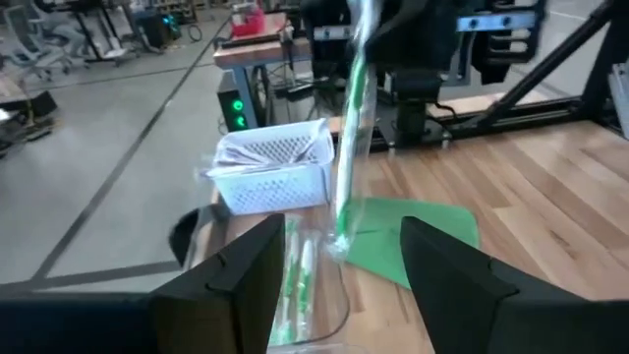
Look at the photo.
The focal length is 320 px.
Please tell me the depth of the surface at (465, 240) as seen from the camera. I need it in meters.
0.431 m
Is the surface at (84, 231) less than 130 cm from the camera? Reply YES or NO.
NO
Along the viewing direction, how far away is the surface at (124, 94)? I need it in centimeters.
383.2 cm
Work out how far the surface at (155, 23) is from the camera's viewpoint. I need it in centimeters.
503.7 cm
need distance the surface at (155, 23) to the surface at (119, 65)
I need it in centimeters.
88.7 cm
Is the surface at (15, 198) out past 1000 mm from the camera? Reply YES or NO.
YES
